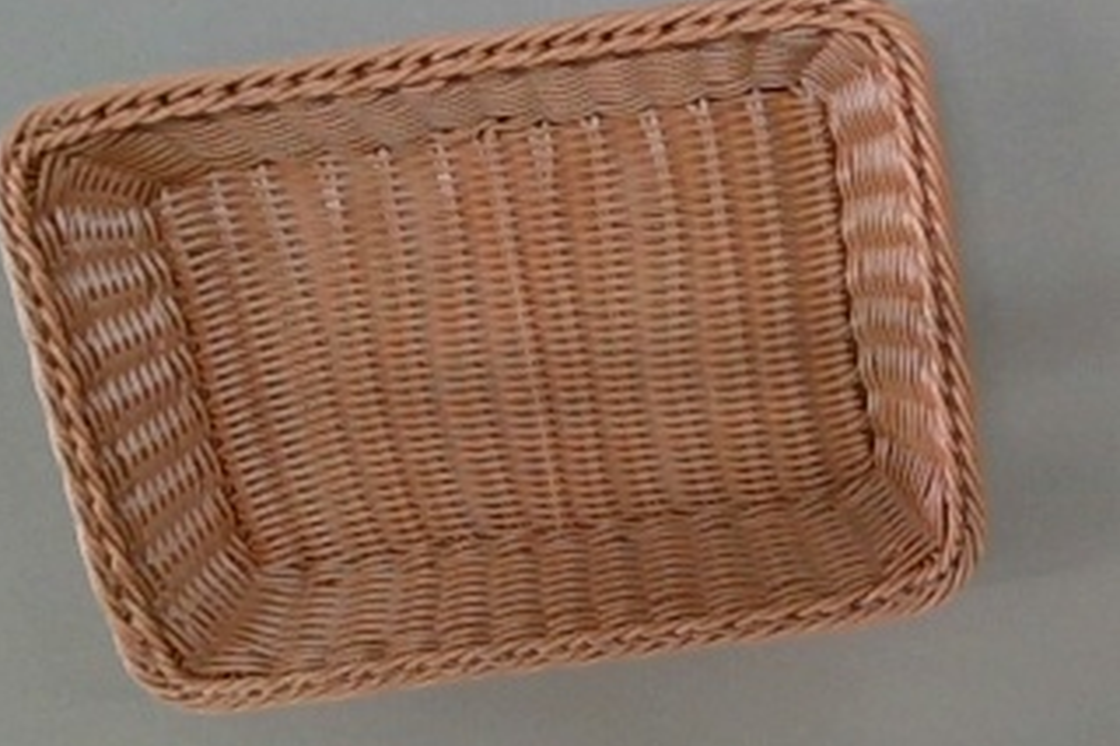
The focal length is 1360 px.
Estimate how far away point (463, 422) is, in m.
0.571
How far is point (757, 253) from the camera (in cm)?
55.9
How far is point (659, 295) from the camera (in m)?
0.562
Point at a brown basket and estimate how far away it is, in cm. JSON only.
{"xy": [526, 348], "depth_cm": 56.5}
